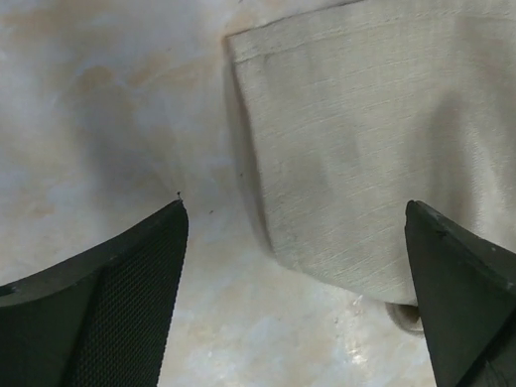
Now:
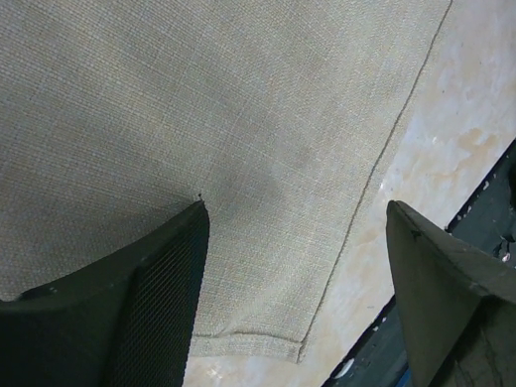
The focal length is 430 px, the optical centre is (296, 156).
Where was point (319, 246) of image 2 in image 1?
hidden
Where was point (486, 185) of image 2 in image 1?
out of view
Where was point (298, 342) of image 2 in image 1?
hidden
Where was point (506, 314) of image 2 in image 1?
on the gripper
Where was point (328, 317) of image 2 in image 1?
hidden
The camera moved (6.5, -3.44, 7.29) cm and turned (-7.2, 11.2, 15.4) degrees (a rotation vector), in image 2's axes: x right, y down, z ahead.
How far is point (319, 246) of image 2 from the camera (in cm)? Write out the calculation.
In image 1: hidden, so can't triangulate
Estimated depth ≈ 20.1 cm
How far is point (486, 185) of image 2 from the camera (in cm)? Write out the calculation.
In image 1: out of view, so can't triangulate
Estimated depth ≈ 30.3 cm
